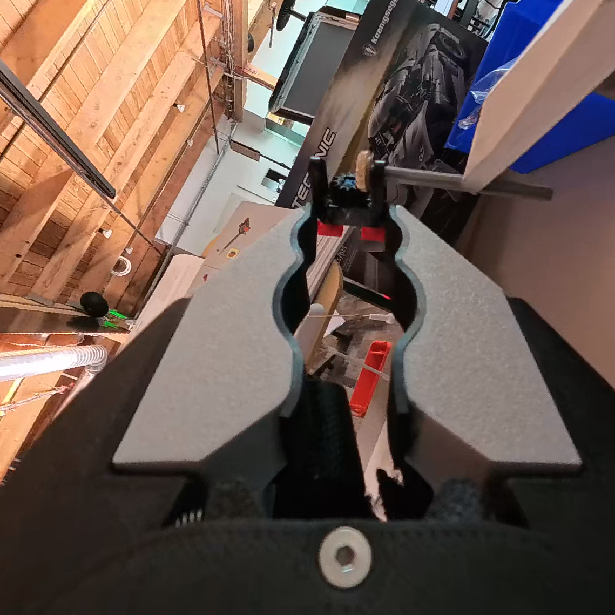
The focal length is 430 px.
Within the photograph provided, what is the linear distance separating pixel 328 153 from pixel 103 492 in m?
0.568

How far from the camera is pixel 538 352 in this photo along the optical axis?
0.078 m

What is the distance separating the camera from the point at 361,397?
2.432m

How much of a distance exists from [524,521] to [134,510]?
51 mm

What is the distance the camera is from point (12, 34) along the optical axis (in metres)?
3.250

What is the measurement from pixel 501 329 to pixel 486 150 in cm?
5.2

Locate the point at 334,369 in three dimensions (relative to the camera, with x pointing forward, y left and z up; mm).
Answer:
(4439, -302, -585)

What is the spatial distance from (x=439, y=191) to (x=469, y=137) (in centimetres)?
15.7

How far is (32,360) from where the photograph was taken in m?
4.558

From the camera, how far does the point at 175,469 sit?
6.8 centimetres

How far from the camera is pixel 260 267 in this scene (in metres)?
0.105

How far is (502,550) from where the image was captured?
2.02 inches

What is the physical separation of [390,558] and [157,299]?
65.5cm

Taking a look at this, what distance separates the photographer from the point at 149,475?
0.068 meters

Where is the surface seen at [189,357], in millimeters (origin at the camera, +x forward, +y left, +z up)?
(84, 21, -8)

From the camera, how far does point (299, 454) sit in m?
0.083

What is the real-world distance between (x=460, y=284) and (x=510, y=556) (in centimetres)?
5.6

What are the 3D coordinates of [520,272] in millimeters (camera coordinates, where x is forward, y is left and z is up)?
(418, -217, 37)
